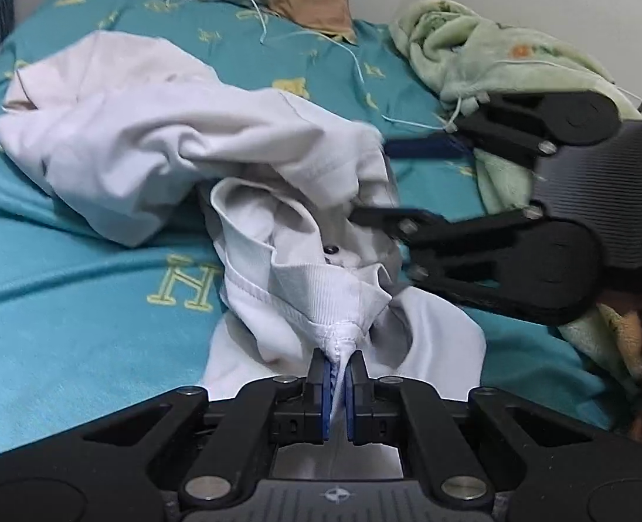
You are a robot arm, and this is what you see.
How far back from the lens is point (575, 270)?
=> Looking through the camera, point (575, 270) is about 15.2 centimeters away.
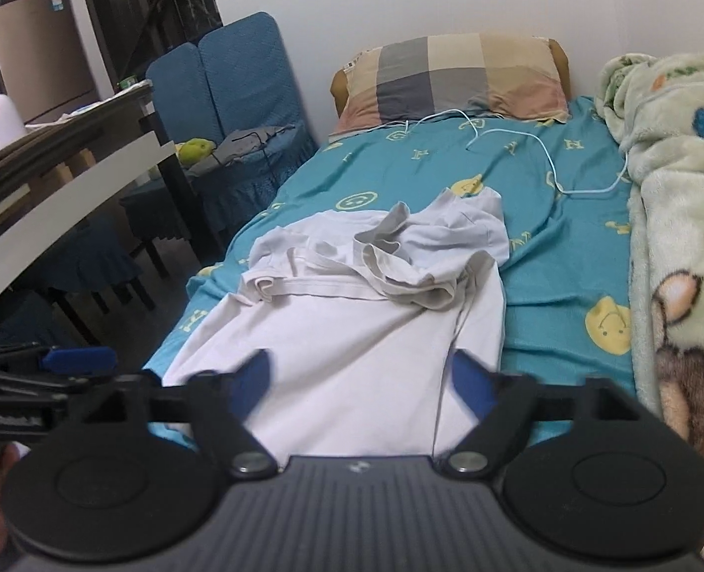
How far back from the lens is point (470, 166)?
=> Looking through the camera, point (470, 166) is about 66.2 centimeters away.
